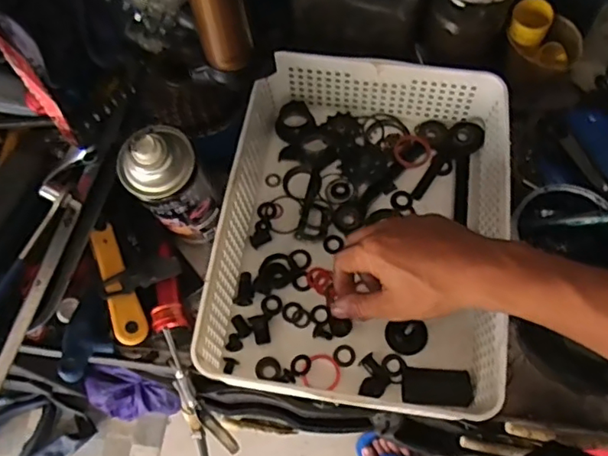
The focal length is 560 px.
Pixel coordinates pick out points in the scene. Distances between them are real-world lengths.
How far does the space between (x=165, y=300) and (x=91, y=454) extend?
981 millimetres

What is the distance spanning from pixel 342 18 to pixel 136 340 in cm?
36.9

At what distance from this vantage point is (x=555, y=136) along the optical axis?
1.836ft

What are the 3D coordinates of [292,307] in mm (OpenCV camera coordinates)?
(-11, 76, 532)

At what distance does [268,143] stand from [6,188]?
0.258 m

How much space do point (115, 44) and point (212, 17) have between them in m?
0.313

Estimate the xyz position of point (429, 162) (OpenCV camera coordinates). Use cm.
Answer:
(13.3, -6.9, 58.6)

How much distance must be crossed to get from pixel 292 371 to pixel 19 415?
1189 millimetres

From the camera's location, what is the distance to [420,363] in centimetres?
50.2

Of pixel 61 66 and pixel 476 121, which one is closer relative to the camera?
pixel 61 66

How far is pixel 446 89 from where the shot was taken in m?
0.562

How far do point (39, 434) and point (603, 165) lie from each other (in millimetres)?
1292

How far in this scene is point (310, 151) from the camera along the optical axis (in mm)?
579

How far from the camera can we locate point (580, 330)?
0.373m

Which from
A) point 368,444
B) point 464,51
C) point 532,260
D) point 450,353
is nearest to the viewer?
point 532,260

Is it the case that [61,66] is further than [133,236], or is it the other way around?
[133,236]

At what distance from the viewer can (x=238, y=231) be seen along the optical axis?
0.551 meters

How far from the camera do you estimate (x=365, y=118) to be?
0.615 m

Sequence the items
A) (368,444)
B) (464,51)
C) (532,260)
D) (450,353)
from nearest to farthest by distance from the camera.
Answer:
(532,260) → (450,353) → (464,51) → (368,444)

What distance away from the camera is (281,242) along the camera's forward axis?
1.835 feet

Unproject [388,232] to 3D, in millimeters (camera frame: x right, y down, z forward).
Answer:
(66, 4, 433)

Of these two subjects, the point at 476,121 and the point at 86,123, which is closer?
the point at 86,123

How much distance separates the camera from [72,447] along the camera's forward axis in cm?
126.8
